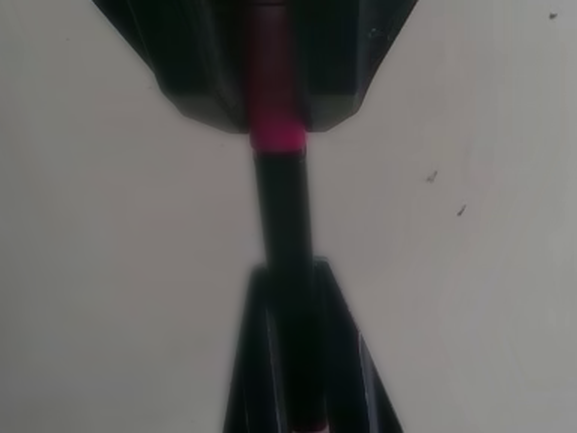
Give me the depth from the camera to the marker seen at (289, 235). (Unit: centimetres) 10.5
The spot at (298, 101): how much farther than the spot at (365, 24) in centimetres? 2.1
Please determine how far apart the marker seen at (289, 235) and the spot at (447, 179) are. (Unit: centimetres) 13.7
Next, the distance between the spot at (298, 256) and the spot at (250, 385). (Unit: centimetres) 2.5
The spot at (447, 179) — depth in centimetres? 22.6
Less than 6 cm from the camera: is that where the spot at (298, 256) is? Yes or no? no
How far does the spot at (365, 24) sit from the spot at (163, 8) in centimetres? 2.3
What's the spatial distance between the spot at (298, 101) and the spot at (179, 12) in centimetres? 2.7
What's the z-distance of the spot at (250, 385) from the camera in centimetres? 11.1
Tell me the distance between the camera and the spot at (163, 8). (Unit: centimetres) 6.5
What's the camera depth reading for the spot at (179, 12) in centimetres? 6.5
